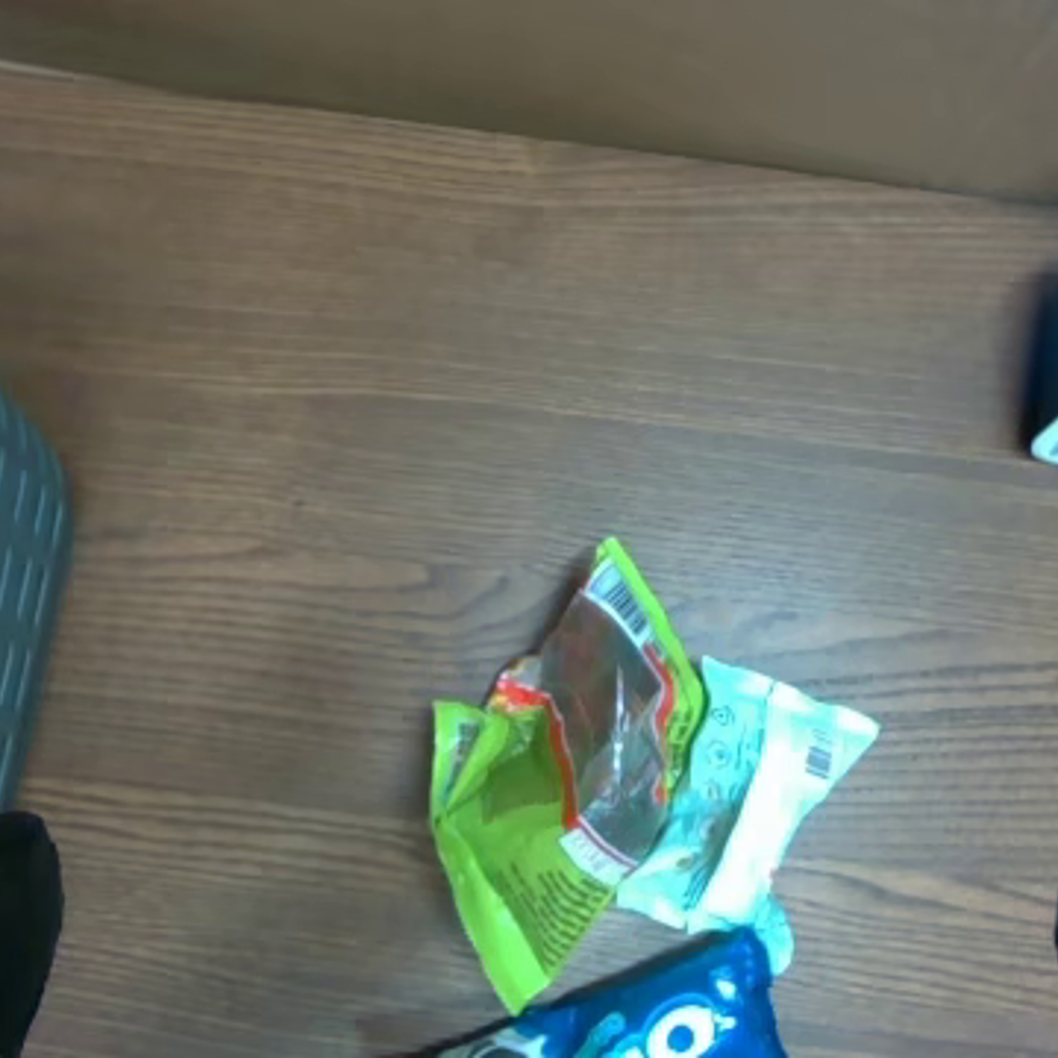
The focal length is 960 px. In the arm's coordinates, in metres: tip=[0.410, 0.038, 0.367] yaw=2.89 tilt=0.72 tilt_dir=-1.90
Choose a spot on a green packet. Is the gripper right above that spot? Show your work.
Green packet: at (559, 762)
Where the gripper would land: (486, 808)
Gap right in the picture ≈ 0.030 m
Gap up in the picture ≈ 0.019 m
Picture right, in the arm's axes = (cos(yaw), sin(yaw)) = (cos(2.89), sin(2.89)) = (-0.969, 0.249)
Picture up, in the arm's axes = (-sin(yaw), cos(yaw)) = (-0.249, -0.969)
Move = gap right × picture right + gap up × picture up = 0.030 × (-0.969, 0.249) + 0.019 × (-0.249, -0.969) = (-0.034, -0.011) m
New position = tip + move = (0.410, 0.038) + (-0.034, -0.011) = (0.376, 0.027) m
Length of the move = √((-0.034)² + (-0.011)²) = 0.036 m
Lined up (within 0.02 m)? 0.036 ≥ 0.02, so no
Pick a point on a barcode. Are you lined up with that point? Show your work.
Barcode: at (606, 589)
Where the gripper would land: (486, 808)
Gap right in the picture ≈ 0.051 m
Gap up in the picture ≈ 0.096 m
Picture right, in the arm's axes = (cos(yaw), sin(yaw)) = (cos(2.89), sin(2.89)) = (-0.969, 0.249)
Picture up, in the arm's axes = (-sin(yaw), cos(yaw)) = (-0.249, -0.969)
Move = gap right × picture right + gap up × picture up = 0.051 × (-0.969, 0.249) + 0.096 × (-0.249, -0.969) = (-0.073, -0.080) m
New position = tip + move = (0.410, 0.038) + (-0.073, -0.080) = (0.337, -0.042) m
Length of the move = √((-0.073)² + (-0.080)²) = 0.108 m
Lined up (within 0.02 m)? 0.108 ≥ 0.02, so no
